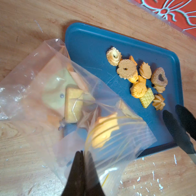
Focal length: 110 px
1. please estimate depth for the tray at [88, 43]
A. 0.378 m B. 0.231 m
B.
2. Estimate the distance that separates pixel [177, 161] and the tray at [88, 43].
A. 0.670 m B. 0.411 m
B.
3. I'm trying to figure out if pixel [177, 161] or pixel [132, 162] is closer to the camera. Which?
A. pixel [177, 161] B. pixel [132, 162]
B.
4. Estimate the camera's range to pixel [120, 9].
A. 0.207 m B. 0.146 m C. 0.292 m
C.
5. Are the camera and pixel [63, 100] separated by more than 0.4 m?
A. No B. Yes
A.
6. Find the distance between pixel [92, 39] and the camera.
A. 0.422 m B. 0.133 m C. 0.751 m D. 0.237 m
D.
